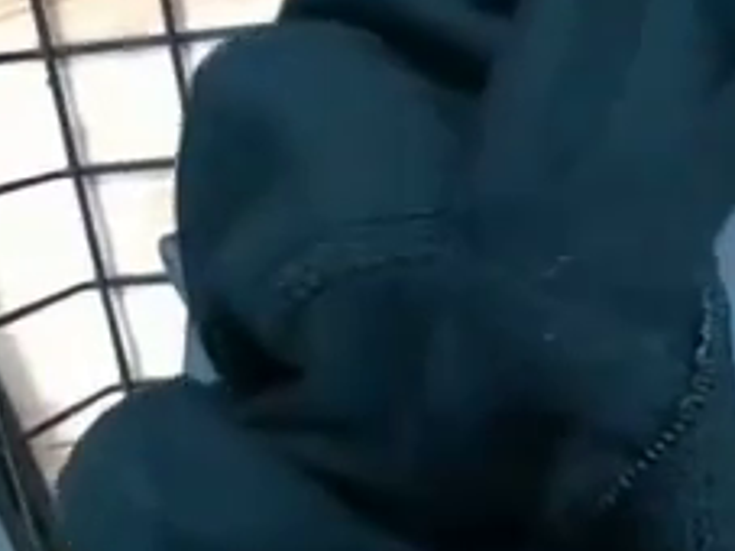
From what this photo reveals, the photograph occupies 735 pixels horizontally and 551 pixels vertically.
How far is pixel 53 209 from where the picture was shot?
0.834ft

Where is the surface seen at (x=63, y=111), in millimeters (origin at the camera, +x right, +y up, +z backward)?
(-65, 35, -247)

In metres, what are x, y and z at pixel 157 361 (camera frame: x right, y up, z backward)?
(-0.048, -0.021, -0.258)

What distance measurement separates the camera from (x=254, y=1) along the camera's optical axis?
23.0 cm

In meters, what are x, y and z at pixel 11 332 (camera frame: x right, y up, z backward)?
(-0.083, -0.014, -0.266)

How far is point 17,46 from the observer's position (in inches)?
9.71

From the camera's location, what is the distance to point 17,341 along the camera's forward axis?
0.873 feet

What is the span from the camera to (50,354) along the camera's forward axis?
265 mm

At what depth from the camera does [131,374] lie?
261 millimetres

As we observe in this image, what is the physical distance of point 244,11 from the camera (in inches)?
9.11

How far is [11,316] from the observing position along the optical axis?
0.257 metres

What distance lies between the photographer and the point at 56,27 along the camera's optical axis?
0.243 m
